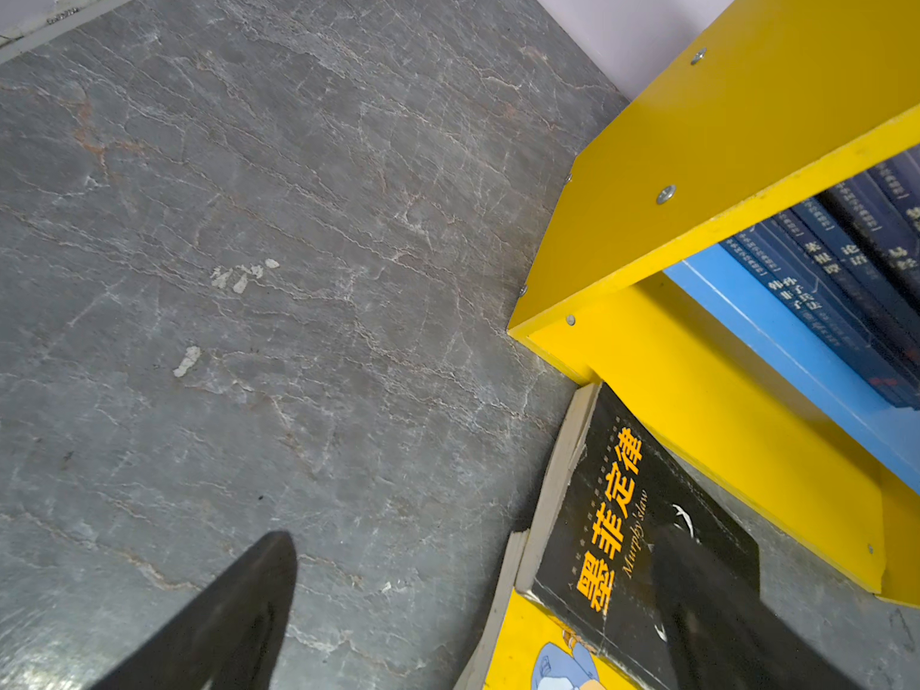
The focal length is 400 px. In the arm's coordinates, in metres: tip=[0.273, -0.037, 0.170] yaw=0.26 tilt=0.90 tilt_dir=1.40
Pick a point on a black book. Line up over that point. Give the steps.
Black book: pixel (629, 520)
Where the gripper would land: (333, 509)
Offset right in the image: about 0.196 m
Offset up in the image: about -0.013 m
Image right, in the arm's axes = (cos(yaw), sin(yaw)) = (cos(0.26), sin(0.26)) = (0.966, 0.257)
Image up, in the arm's axes = (-sin(yaw), cos(yaw)) = (-0.257, 0.966)
Move = offset right * image right + offset up * image up = 0.196 * (0.966, 0.257) + (-0.013) * (-0.257, 0.966) = (0.193, 0.038) m
Target = tip + move = (0.273, -0.037) + (0.193, 0.038) = (0.466, 0.001) m
Distance to move = sqrt(0.193^2 + 0.038^2) = 0.197 m
Lined up before the move (within 0.02 m)? 0.197 >= 0.02, so no
